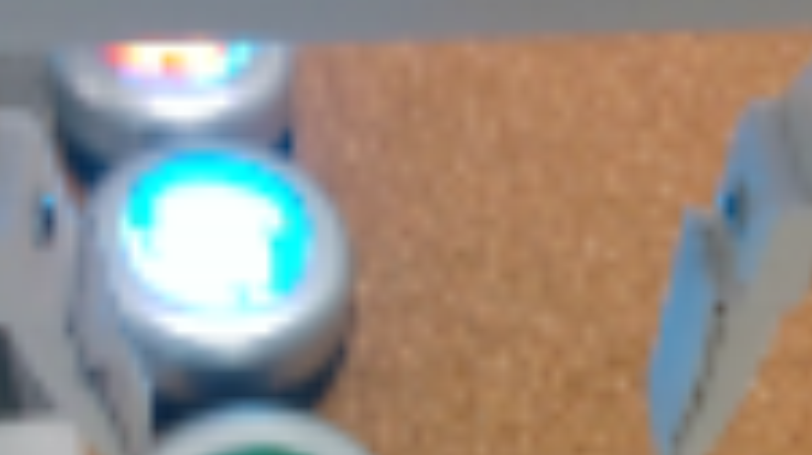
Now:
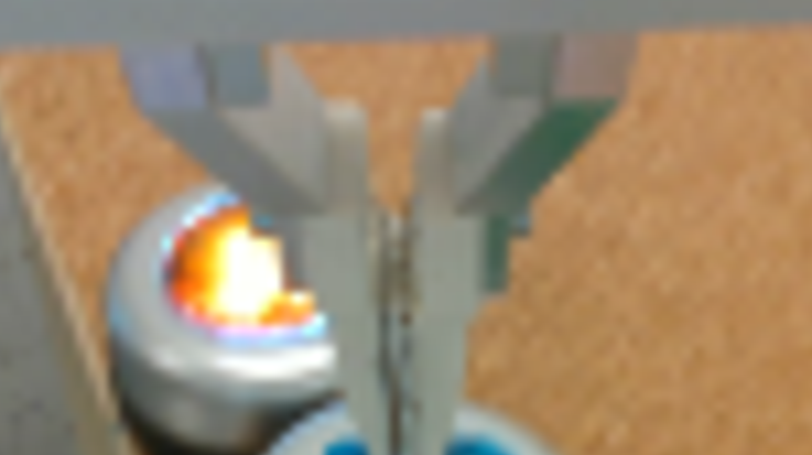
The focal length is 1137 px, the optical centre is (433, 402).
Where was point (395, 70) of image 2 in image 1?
out of view
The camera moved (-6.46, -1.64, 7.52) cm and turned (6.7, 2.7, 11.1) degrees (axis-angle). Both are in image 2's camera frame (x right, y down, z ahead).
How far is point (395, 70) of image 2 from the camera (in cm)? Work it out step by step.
Match in image 1: out of view, so can't triangulate
Estimated depth ≈ 35.1 cm
